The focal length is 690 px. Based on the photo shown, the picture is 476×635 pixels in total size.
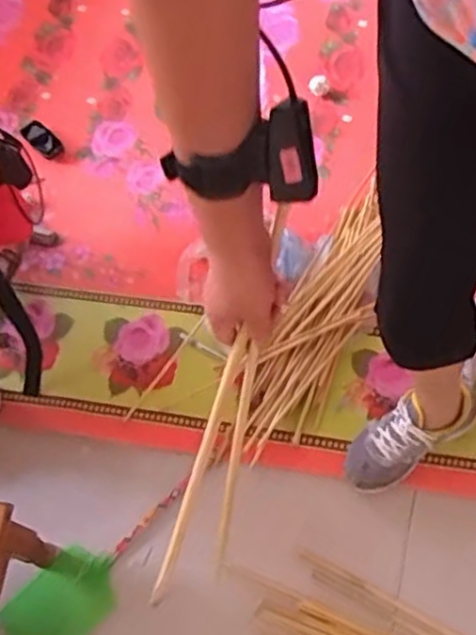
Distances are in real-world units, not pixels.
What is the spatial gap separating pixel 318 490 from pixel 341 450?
7.8cm

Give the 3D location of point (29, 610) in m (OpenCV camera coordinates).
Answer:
(-0.317, 0.447, 1.068)

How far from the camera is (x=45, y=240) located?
1360mm

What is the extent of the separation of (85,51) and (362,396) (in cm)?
99.6

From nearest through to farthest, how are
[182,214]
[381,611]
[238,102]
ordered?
[238,102] < [381,611] < [182,214]

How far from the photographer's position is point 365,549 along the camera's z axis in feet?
3.500

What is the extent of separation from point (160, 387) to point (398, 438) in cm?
41.8

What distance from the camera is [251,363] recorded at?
2.108 feet

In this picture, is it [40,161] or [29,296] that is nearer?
[29,296]

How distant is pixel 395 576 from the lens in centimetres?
104.2

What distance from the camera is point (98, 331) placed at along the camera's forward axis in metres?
1.276

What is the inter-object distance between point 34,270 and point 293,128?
3.097 feet

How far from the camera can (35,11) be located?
5.411 ft

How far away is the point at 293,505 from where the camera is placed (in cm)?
109.6

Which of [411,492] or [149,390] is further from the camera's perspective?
[149,390]

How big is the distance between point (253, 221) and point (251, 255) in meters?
0.027

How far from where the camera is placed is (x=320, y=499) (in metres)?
1.102

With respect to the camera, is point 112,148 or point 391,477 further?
point 112,148

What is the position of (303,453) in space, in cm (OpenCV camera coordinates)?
(10.8, 22.4, 112.6)

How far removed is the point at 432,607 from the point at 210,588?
0.336 metres

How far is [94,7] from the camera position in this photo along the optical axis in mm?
1630

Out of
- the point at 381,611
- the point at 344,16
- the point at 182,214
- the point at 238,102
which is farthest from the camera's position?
the point at 344,16

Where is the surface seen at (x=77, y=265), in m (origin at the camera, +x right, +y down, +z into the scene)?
(-0.303, -0.098, 1.344)
